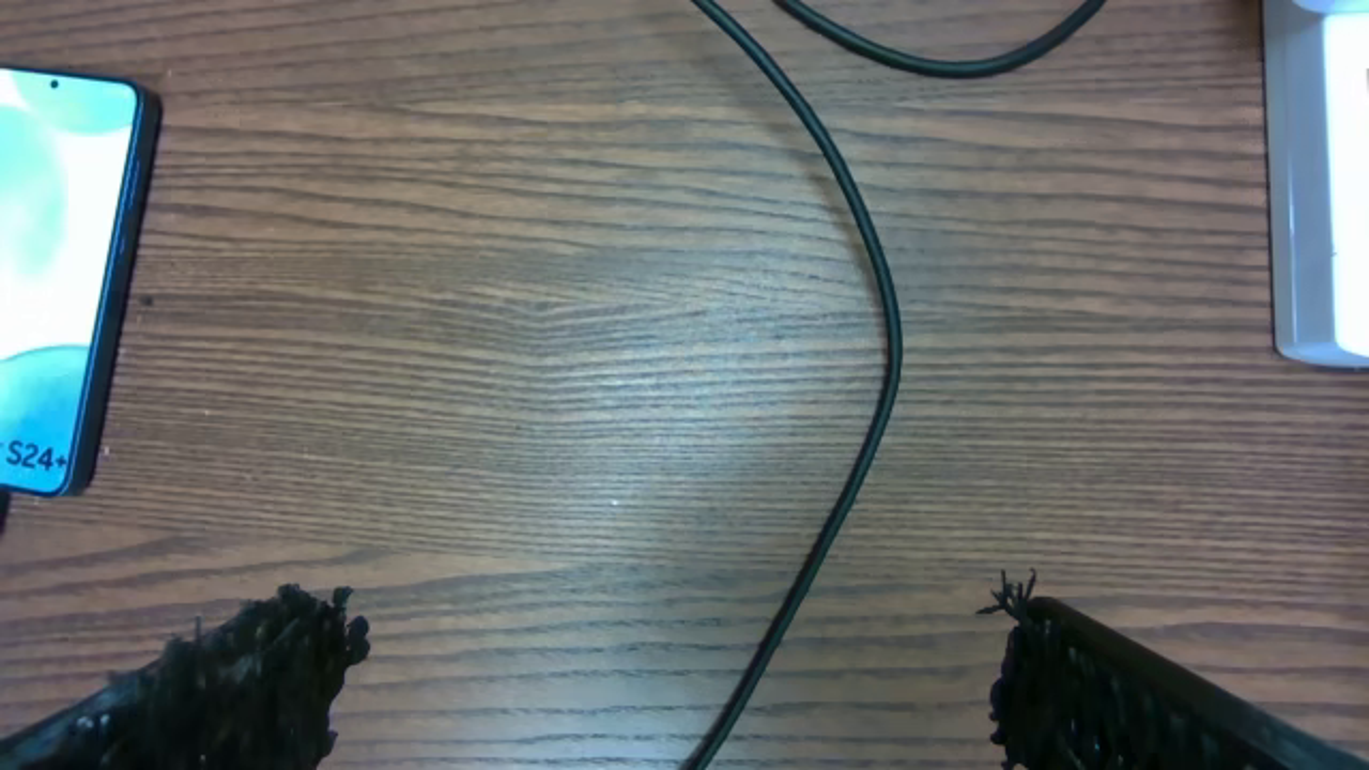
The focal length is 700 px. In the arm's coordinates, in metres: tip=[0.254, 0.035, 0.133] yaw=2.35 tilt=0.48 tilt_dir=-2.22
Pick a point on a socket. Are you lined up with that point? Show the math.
Socket: at (1327, 193)
Spot straight below the gripper: (710, 504)
Error right in the image ≈ 0.182 m
Error up in the image ≈ 0.096 m
Image right, in the arm's axes = (cos(yaw), sin(yaw)) = (cos(2.35), sin(2.35)) = (-0.703, 0.711)
Image up, in the arm's axes = (-sin(yaw), cos(yaw)) = (-0.711, -0.703)
Move = error right · image right + error up · image up = 0.182 · (-0.703, 0.711) + 0.096 · (-0.711, -0.703) = (-0.196, 0.062) m
New position = tip + move = (0.254, 0.035) + (-0.196, 0.062) = (0.058, 0.097) m
Length of the move = √((-0.196)² + 0.062²) = 0.206 m
Lined up (within 0.02 m)? 0.206 ≥ 0.02, so no
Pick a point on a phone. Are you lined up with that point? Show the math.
Phone: at (54, 257)
Spot straight below the gripper: (710, 504)
Error right in the image ≈ -0.245 m
Error up in the image ≈ 0.089 m
Image right, in the arm's axes = (cos(yaw), sin(yaw)) = (cos(2.35), sin(2.35)) = (-0.703, 0.711)
Image up, in the arm's axes = (-sin(yaw), cos(yaw)) = (-0.711, -0.703)
Move = error right · image right + error up · image up = -0.245 · (-0.703, 0.711) + 0.089 · (-0.711, -0.703) = (0.109, -0.237) m
New position = tip + move = (0.254, 0.035) + (0.109, -0.237) = (0.363, -0.202) m
Length of the move = √(0.109² + (-0.237)²) = 0.261 m
Lined up (within 0.02 m)? 0.261 ≥ 0.02, so no
